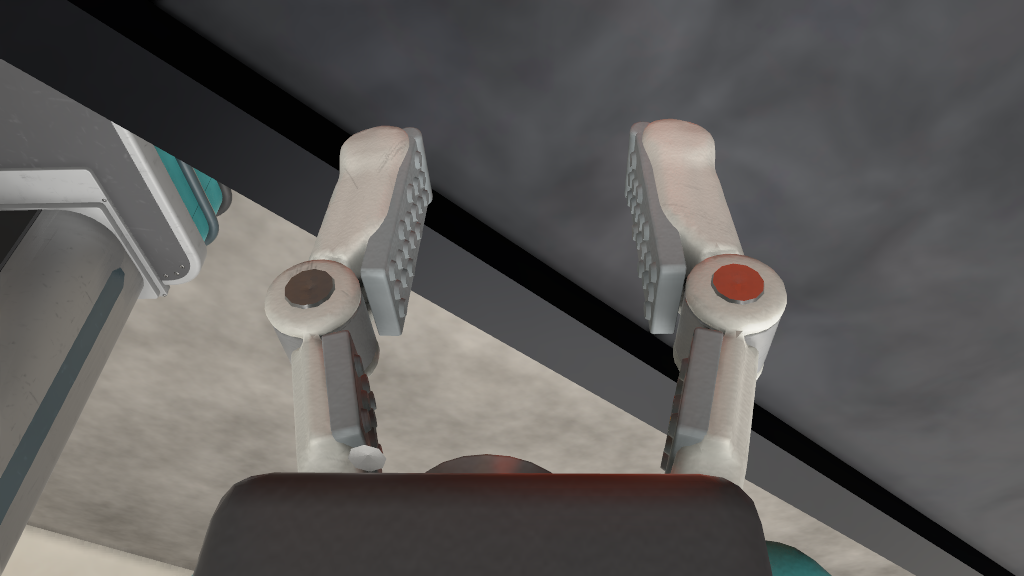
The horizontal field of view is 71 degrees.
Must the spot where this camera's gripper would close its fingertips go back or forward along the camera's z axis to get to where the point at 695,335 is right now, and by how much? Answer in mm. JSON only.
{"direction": "back", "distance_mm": 30}

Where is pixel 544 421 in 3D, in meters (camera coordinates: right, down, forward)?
(0.092, 0.380, 2.033)

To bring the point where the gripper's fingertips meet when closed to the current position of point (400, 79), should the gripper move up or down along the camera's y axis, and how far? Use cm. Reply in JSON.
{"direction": "up", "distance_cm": 4.8}

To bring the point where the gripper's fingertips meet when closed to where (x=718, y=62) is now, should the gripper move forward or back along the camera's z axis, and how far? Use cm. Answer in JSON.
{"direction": "forward", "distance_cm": 8.9}

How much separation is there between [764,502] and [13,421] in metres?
2.160

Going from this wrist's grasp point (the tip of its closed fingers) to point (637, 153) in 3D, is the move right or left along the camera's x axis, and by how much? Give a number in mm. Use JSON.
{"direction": "right", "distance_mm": 18}

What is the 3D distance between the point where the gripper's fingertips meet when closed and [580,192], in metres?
0.131

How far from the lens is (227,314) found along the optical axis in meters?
1.707

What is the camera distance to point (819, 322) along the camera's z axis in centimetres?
29.6

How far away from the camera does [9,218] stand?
1.055 meters

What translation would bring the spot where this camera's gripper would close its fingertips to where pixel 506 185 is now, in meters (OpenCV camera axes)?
(-0.004, -0.020, 0.126)

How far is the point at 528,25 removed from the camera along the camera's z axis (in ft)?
0.660

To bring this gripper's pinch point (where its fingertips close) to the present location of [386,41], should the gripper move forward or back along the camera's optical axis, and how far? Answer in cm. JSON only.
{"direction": "forward", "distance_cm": 8.7}

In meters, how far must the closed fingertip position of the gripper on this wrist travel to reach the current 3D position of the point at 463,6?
0.101

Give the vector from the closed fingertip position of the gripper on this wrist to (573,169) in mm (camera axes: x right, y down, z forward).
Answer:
(18, -24, 120)

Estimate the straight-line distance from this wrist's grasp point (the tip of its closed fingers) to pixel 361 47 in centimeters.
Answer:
11.4

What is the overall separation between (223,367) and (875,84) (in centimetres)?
189.5

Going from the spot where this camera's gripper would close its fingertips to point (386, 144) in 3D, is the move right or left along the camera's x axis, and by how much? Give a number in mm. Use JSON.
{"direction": "left", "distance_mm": 23}

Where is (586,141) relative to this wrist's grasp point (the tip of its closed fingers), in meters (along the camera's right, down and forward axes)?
(0.022, -0.032, 0.111)

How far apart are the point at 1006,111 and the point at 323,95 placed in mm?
209
